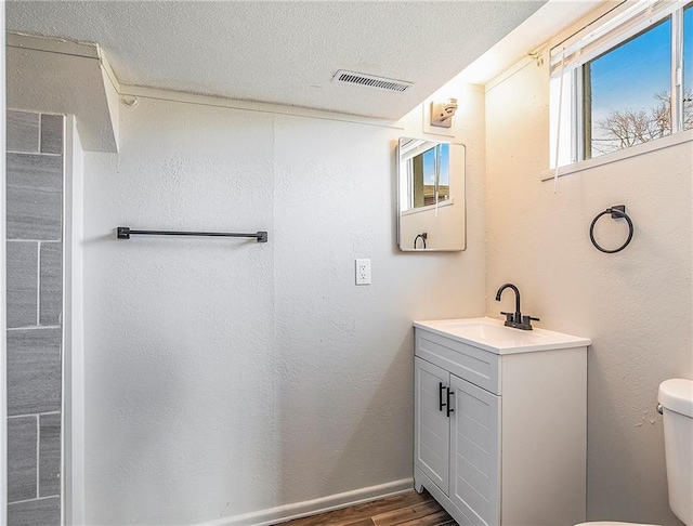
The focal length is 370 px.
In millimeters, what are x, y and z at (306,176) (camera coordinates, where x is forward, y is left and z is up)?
(1767, 189, 412)

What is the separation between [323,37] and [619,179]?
1.19 m

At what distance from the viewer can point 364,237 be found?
186 cm

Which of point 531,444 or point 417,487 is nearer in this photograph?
point 531,444

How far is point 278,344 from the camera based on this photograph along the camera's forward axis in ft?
5.66

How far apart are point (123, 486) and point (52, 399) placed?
49 centimetres

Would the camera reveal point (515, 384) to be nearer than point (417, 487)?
Yes

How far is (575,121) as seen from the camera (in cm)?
164

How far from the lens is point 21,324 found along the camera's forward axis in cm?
132

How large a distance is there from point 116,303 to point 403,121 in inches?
62.5

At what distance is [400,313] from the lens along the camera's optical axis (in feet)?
6.30

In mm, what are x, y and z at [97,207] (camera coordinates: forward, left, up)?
(1494, 1006, 226)

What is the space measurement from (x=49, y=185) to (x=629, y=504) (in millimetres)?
2411

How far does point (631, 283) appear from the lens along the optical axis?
1.35 meters

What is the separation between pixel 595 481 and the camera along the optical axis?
146cm

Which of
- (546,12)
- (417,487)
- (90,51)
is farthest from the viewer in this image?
(417,487)

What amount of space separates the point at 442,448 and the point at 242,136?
66.9 inches

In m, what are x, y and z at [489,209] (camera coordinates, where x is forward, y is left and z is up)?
(2.05, -0.80, 0.30)

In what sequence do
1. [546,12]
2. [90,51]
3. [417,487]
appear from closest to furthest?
[90,51] → [546,12] → [417,487]

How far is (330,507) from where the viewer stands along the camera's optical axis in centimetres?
180

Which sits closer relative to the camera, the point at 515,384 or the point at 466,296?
the point at 515,384

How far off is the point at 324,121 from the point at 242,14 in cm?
70

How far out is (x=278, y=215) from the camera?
1.73 metres
